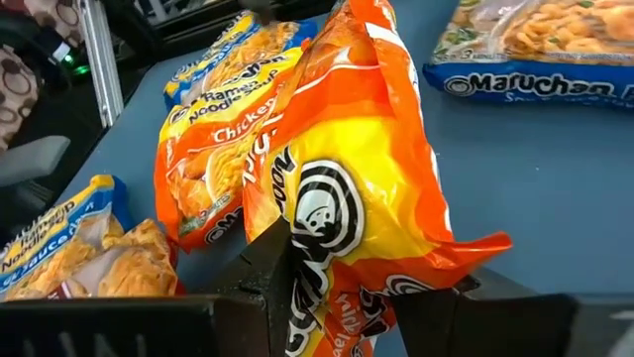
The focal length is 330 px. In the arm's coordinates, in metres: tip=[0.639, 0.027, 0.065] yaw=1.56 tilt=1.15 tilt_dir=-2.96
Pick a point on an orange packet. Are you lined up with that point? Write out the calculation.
Orange packet: pixel (346, 188)
Spot straight below the gripper: (343, 232)
Gap right in the picture ≈ 0.012 m
Gap up in the picture ≈ -0.014 m, after correcting for the viewing angle (in raw pixels, the point is above the landing spot)
Picture right, in the arm's axes = (cos(yaw), sin(yaw)) = (cos(1.56), sin(1.56)) = (0.011, 1.000)
Picture up, in the arm's axes = (-sin(yaw), cos(yaw)) = (-1.000, 0.011)
Move = gap right × picture right + gap up × picture up = 0.012 × (0.011, 1.000) + (-0.014) × (-1.000, 0.011) = (0.014, 0.012) m
New position = tip + move = (0.639, 0.027) + (0.014, 0.012) = (0.653, 0.039) m
Length of the move = √(0.014² + 0.012²) = 0.018 m
Lined up (within 0.02 m)? 0.018 < 0.02, so yes
